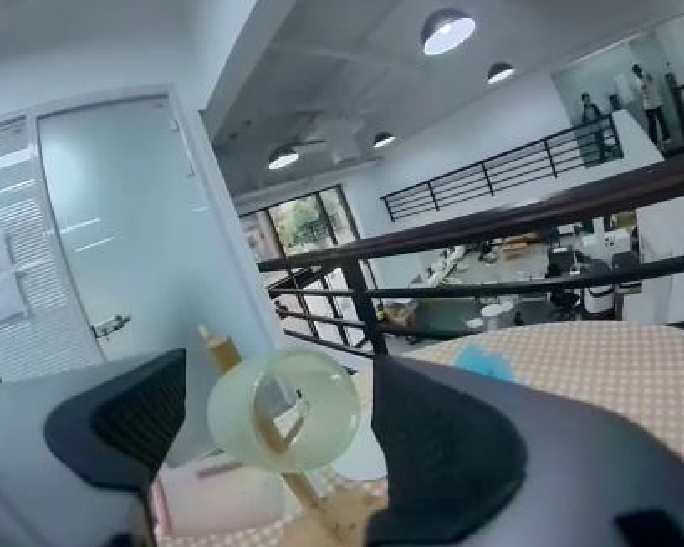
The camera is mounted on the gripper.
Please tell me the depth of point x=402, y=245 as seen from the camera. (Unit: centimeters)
Roughly 93.1 centimeters
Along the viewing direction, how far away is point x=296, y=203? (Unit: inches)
Roughly 247.0 inches
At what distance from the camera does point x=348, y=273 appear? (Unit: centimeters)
Roughly 119.0 centimeters
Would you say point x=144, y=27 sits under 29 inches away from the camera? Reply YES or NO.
NO
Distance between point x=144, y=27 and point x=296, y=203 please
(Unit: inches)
Roughly 209.8 inches
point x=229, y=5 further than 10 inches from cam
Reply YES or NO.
YES
